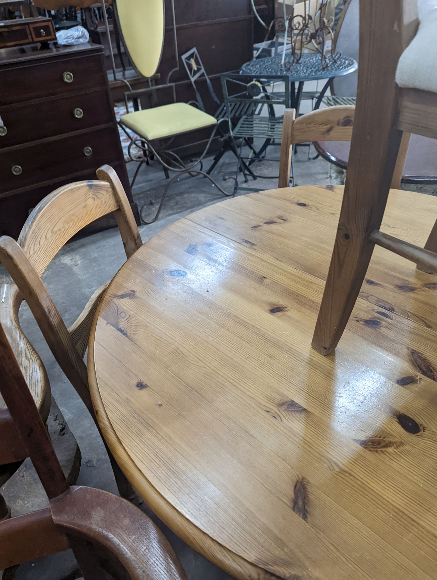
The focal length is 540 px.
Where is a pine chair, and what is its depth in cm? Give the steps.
Position in the image: (323, 131)
Edges: (282, 131), (407, 143)
Span in the image = √((407 − 282)² + (143 − 131)²) = 126 px
Physical span ≈ 37.9 cm
Distance = focal length × physical span ÷ span in the image = 540 × 37.9 ÷ 126 = 162.4 cm
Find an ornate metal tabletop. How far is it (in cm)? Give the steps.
Position in the image: (302, 68)
Edges: (240, 69), (357, 67)
Span in the image = √((357 − 240)² + (69 − 67)²) = 117 px
Physical span ≈ 59.2 cm
Distance = focal length × physical span ÷ span in the image = 540 × 59.2 ÷ 117 = 273.2 cm
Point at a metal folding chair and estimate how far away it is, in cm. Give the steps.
Position in the image: (221, 111)
Edges: (190, 50), (249, 172)
Span in the image = √((249 − 190)² + (172 − 50)²) = 136 px
Physical span ≈ 78.3 cm
Distance = focal length × physical span ÷ span in the image = 540 × 78.3 ÷ 136 = 310.9 cm
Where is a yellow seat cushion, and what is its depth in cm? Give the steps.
Position in the image: (166, 120)
Edges: (122, 123), (215, 119)
Span in the image = √((215 − 122)² + (123 − 119)²) = 93 px
Physical span ≈ 46.1 cm
Distance = focal length × physical span ÷ span in the image = 540 × 46.1 ÷ 93 = 267.7 cm
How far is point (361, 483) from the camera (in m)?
1.03
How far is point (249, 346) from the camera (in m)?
1.19
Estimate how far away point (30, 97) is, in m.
2.28
